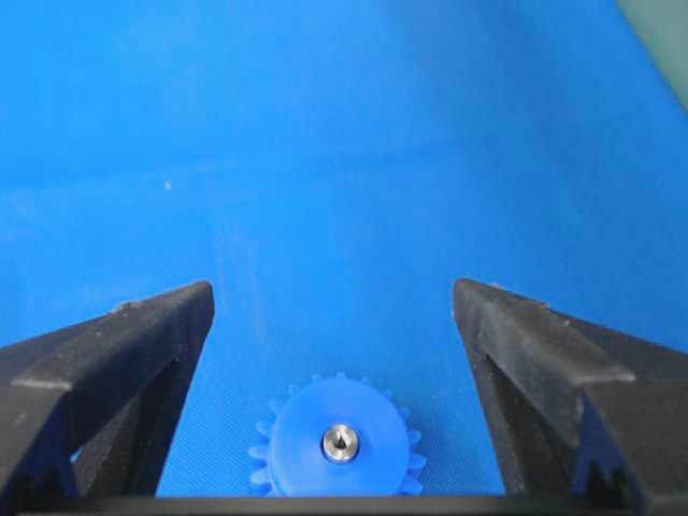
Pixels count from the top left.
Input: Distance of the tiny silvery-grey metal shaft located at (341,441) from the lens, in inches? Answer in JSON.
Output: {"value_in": 9.4}
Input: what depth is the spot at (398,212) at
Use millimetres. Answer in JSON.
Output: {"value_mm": 344}
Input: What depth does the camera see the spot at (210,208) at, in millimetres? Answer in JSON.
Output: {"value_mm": 339}
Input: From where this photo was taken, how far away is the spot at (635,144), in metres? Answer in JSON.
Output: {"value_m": 0.377}
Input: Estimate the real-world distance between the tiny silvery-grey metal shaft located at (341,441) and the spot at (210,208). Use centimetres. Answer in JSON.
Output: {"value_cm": 14.8}
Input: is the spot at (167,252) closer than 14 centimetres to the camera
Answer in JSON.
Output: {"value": false}
